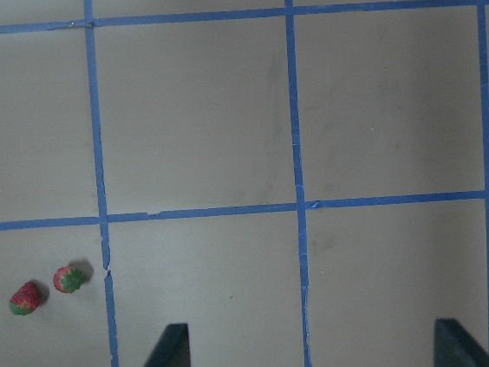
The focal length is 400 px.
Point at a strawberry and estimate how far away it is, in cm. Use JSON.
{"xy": [26, 300], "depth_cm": 47.2}
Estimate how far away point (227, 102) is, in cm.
48.7
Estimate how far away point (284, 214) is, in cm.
49.6
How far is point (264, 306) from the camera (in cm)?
50.2
